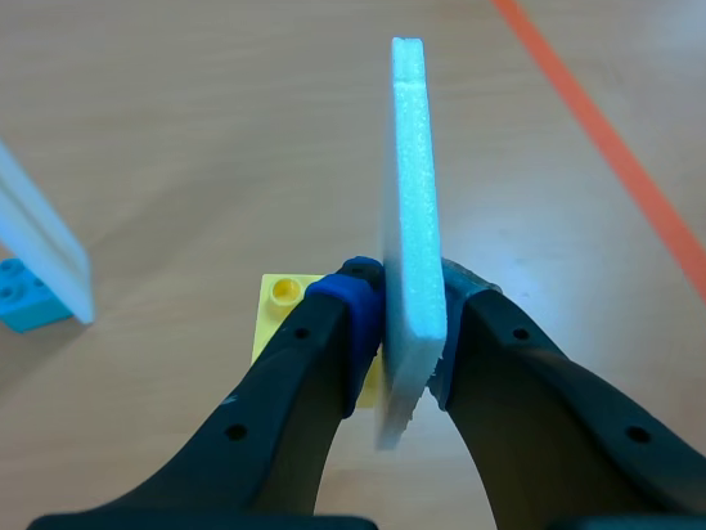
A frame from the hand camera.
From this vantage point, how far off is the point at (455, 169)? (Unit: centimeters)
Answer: About 29.9 centimeters
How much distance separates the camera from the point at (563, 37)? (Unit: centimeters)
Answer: About 36.7 centimeters
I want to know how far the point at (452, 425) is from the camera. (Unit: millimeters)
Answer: About 221 millimeters
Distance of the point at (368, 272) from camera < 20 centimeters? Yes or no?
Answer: Yes
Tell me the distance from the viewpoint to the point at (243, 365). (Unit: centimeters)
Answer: About 23.4 centimeters
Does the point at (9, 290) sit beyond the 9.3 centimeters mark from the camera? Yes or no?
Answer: Yes
